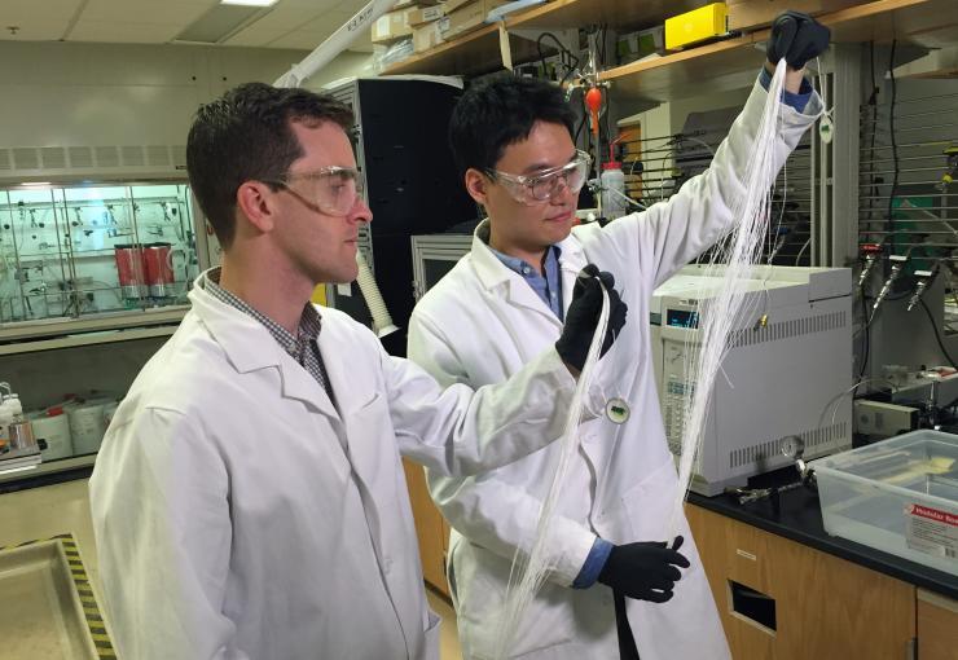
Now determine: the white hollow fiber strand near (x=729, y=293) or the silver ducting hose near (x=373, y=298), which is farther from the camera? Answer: The silver ducting hose.
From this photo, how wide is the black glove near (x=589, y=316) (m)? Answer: Approximately 0.08 m.
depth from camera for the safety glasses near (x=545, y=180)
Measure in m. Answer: Approximately 1.99 m.
